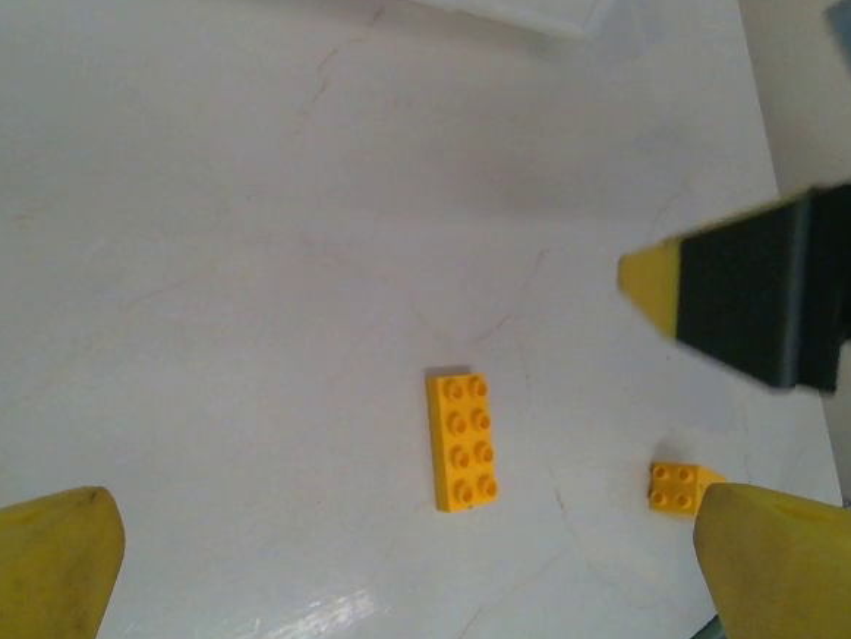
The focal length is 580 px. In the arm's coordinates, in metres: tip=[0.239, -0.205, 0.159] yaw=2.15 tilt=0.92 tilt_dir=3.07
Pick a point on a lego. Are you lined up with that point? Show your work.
Lego: pixel (460, 415)
Going straight down, the gripper lands at: (158, 476)
Offset right in the image ≈ 0.134 m
Offset up in the image ≈ 0.022 m
Image right, in the arm's axes = (cos(yaw), sin(yaw)) = (cos(2.15), sin(2.15)) = (-0.547, 0.837)
Image up, in the arm's axes = (-sin(yaw), cos(yaw)) = (-0.837, -0.547)
Move = offset right * image right + offset up * image up = 0.134 * (-0.547, 0.837) + 0.022 * (-0.837, -0.547) = (-0.092, 0.100) m
New position = tip + move = (0.239, -0.205) + (-0.092, 0.100) = (0.147, -0.105) m
Distance to move = sqrt((-0.092)^2 + 0.100^2) = 0.136 m
Lined up (within 0.02 m)? 0.136 >= 0.02, so no
